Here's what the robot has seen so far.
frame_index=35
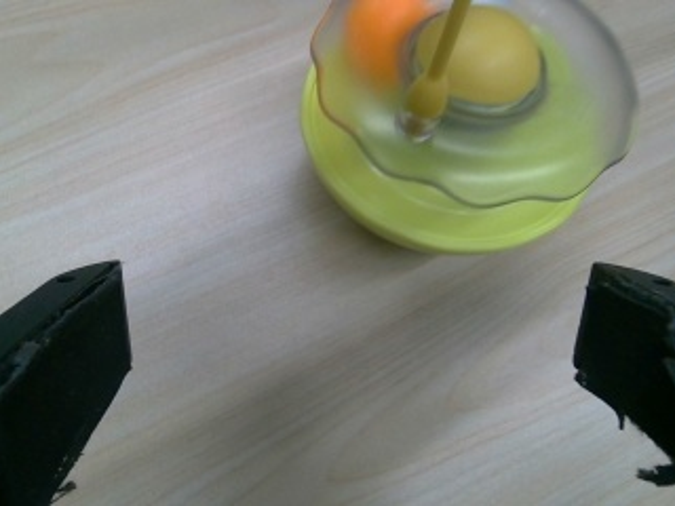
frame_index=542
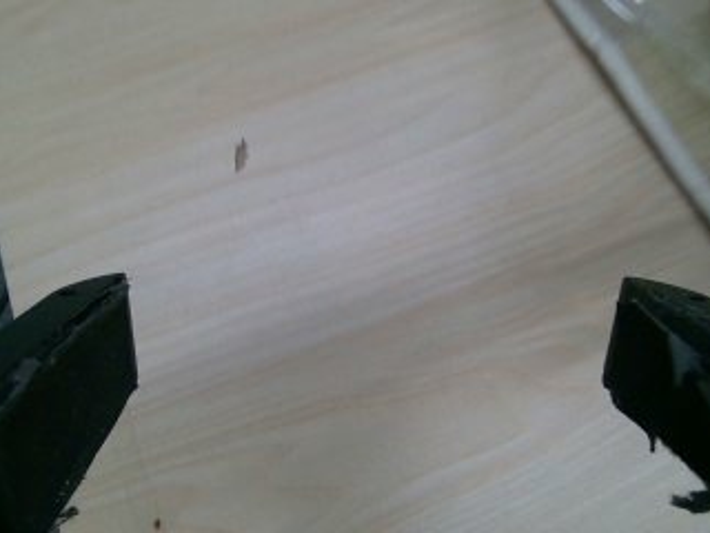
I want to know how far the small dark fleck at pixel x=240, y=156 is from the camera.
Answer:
214 mm
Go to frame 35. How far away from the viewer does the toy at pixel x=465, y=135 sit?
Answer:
109 mm
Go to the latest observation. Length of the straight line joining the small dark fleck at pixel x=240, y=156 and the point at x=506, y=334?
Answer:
137 mm
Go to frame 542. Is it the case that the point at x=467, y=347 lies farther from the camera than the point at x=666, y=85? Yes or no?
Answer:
No
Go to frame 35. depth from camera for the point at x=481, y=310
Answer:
159 mm
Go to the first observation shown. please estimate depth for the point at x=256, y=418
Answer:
140 mm
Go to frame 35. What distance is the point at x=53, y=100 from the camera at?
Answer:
165 mm
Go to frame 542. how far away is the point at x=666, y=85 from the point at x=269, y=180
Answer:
187 mm
